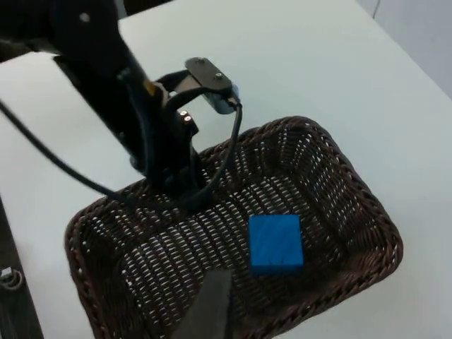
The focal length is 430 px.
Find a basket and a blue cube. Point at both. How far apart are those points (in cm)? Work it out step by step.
Basket: pixel (385, 236), depth ≈ 44.1 cm
Blue cube: pixel (275, 244), depth ≈ 45.1 cm
Gap in the image plane ≈ 11.0 cm
Depth gap = 45.1 − 44.1 = 1.0 cm
Straight-line distance = √(gap in the image plane² + depth gap²) = √(11.0² + 1.0²) = 11.0 cm
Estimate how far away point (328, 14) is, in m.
0.805
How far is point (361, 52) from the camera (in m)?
0.763
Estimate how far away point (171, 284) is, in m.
0.533
